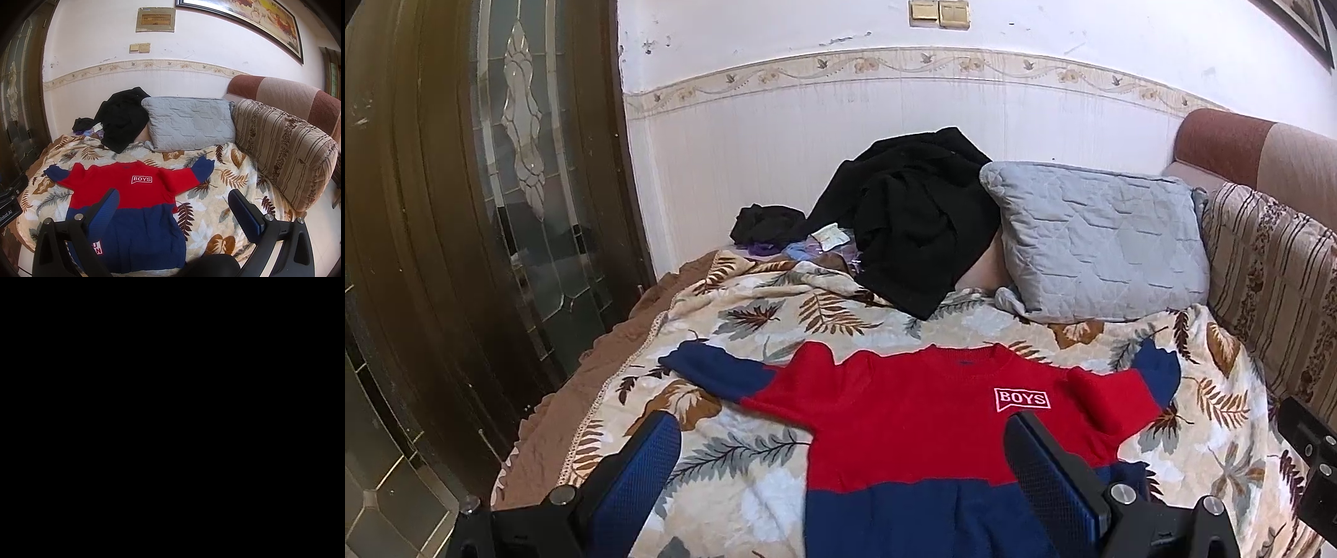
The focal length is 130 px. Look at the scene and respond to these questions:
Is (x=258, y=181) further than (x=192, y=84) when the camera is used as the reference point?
No

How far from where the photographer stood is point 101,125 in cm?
87.9

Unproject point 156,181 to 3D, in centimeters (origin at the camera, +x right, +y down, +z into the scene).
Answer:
(-7.0, 13.0, 53.6)

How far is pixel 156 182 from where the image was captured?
52.8 cm

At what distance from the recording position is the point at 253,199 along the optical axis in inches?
16.66

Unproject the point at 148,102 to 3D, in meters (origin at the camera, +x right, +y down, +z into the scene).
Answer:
(-0.152, -0.296, 0.764)

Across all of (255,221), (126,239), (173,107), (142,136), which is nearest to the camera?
(255,221)

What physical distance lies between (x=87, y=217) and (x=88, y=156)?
2.339 ft

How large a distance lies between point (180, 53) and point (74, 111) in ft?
3.636

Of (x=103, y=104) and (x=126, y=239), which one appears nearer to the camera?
(x=126, y=239)

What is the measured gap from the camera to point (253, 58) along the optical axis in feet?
2.979

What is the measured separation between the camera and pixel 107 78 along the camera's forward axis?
2.939ft

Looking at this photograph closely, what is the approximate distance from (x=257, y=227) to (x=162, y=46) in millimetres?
1195

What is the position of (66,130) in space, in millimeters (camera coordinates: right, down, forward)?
(-1123, -209, 1039)

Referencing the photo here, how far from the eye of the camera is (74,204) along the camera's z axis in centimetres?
34.7

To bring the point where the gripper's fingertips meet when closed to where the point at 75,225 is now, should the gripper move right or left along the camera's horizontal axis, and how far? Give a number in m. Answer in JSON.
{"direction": "left", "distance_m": 0.063}

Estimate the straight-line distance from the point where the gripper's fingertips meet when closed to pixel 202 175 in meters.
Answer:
0.453

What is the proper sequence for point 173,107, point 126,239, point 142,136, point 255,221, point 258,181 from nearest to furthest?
point 255,221
point 126,239
point 258,181
point 173,107
point 142,136

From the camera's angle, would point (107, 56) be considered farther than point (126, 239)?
Yes

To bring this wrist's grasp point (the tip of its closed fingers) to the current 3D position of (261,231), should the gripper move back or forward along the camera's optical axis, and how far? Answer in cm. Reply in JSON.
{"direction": "back", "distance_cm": 7.1}

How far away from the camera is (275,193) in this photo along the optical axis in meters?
0.438

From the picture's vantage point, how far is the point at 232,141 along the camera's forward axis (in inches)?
31.89

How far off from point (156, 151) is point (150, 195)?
0.305 m

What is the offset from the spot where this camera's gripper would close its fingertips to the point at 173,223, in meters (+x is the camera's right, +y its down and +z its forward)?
(0.001, 0.174, 0.204)

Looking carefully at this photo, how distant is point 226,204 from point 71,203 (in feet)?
1.906

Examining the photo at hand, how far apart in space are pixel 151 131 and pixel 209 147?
349 millimetres

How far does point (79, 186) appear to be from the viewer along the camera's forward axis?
16.63 inches
